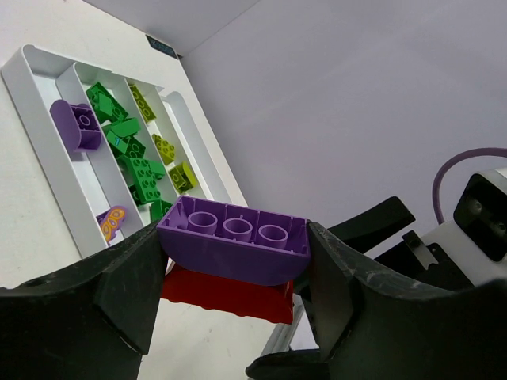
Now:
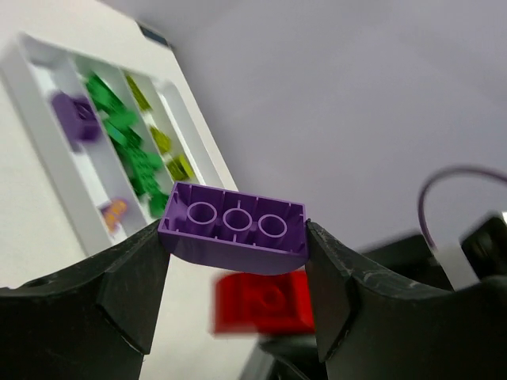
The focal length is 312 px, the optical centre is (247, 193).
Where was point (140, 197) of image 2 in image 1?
[141, 206]
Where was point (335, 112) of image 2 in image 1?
[342, 120]
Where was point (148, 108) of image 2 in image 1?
[153, 117]
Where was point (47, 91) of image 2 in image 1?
[49, 99]
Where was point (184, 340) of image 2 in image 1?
[183, 352]
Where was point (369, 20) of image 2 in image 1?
[376, 28]
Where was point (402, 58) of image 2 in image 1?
[410, 66]
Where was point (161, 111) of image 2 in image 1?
[166, 120]
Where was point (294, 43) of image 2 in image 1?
[300, 53]
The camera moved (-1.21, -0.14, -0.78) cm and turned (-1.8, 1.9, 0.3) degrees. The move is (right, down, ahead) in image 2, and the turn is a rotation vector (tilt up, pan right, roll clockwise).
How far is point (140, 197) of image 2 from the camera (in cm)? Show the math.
Match in image 1: (141, 206)
Lens distortion: small
Corrected for the turn = (141, 206) rotated by (1.8, -1.9, -0.3) degrees = (129, 197)
Parallax in x = 129 - 140 = -11 px
Pixels from centre = 129 - 247 = -118 px
Depth = (focal length * move right - pixels from centre * move ahead) / parallax = (312 * (-1.21) - (-118) * (-0.78)) / (-11) = (-377.52 - 92.04) / (-11) = -469.56 / (-11) = 42.7 cm
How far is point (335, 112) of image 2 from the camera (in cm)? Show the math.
Match in image 1: (342, 120)
Lens distortion: small
Corrected for the turn = (342, 120) rotated by (1.8, -1.9, -0.3) degrees = (331, 110)
Parallax in x = 331 - 335 = -4 px, too small to triangulate
Estimated depth ~ 74.5 cm
